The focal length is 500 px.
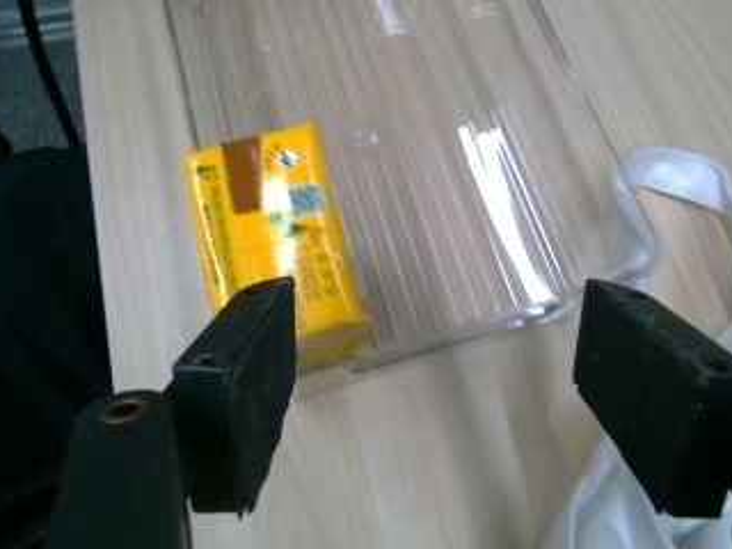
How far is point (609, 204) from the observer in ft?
0.87

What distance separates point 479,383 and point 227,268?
5.61 inches

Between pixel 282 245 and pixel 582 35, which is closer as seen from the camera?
pixel 282 245

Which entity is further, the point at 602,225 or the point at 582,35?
the point at 582,35

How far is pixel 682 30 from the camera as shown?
299 millimetres

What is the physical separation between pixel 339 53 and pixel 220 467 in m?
0.27

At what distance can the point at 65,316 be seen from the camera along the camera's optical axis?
310 mm

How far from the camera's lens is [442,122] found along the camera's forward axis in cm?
28.0

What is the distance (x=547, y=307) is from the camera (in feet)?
0.81

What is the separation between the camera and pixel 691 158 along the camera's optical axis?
259 millimetres

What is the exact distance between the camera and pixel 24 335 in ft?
1.00

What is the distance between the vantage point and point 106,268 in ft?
0.83

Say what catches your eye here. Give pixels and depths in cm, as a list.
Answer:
- yellow carton (271, 245): 14.5 cm

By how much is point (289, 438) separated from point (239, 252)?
4.60 inches

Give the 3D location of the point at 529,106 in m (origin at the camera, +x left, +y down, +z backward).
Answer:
(-0.095, -0.097, -0.283)

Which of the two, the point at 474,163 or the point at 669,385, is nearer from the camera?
the point at 669,385

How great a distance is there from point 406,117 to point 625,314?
221 mm

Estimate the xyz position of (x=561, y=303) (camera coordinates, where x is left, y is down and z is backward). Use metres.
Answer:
(-0.100, 0.015, -0.248)
